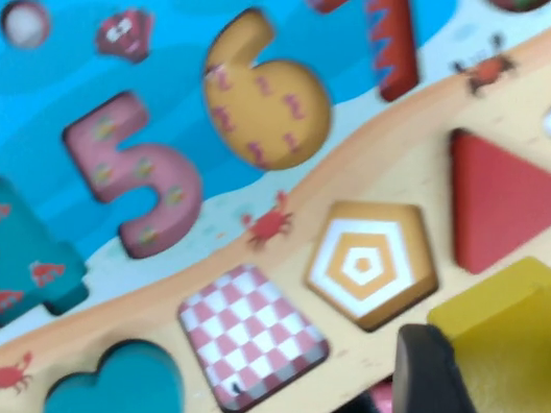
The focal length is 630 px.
width across the checked square at (x=252, y=337) (mm) = 30
the red triangle at (x=505, y=201) z-depth (mm) = 176
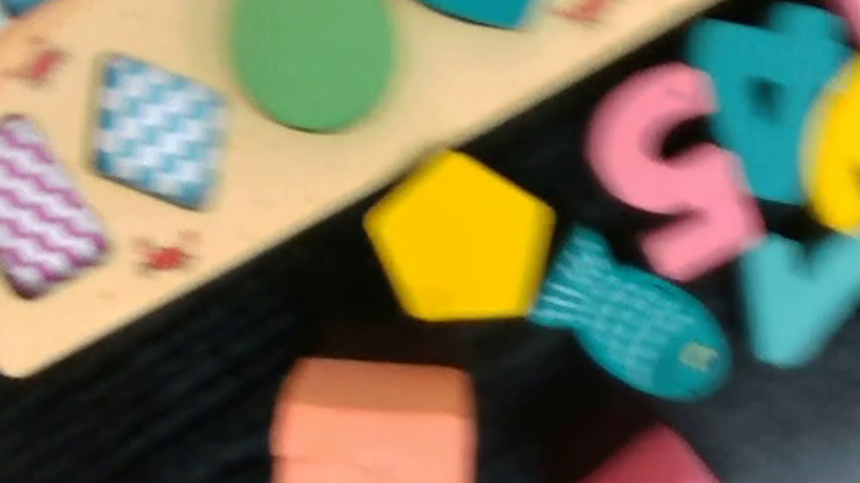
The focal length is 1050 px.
width across the flat yellow pentagon at (x=461, y=237) (mm) = 39
the teal fish at (x=633, y=324) z-depth (mm) = 231
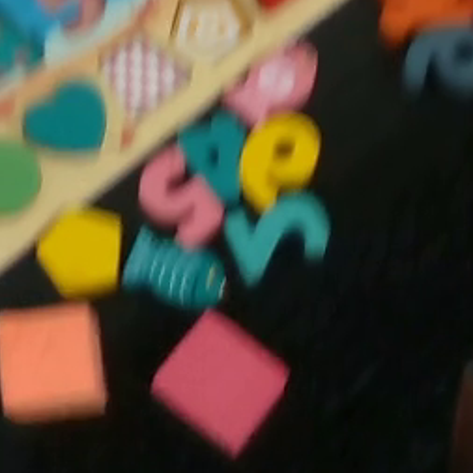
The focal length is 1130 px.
width across the small flat yellow pentagon at (x=81, y=249) (mm) = 35
the small flat yellow pentagon at (x=81, y=249) z-depth (mm) = 472
